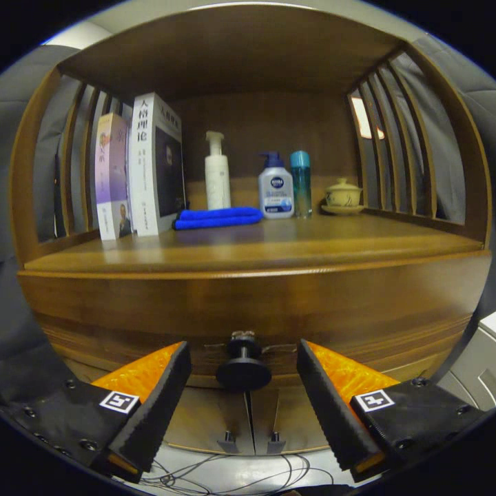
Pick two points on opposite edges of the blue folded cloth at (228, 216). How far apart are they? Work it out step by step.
Physical size ≈ 13.5 cm
Edge pixels: (176, 220), (261, 214)
Size in the image = sqrt((261 - 176)^2 + (220 - 214)^2) = 85 px
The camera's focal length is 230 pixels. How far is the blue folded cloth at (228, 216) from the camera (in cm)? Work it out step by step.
Depth = focal length * physical size / size in the image = 230 * 13.5 / 85 = 36.5 cm
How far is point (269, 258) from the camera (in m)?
0.158
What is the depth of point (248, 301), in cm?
15.5
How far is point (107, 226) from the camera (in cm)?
28.7
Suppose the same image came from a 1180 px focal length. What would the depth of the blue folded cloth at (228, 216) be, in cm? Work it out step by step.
Depth = focal length * physical size / size in the image = 1180 * 13.5 / 85 = 187.4 cm
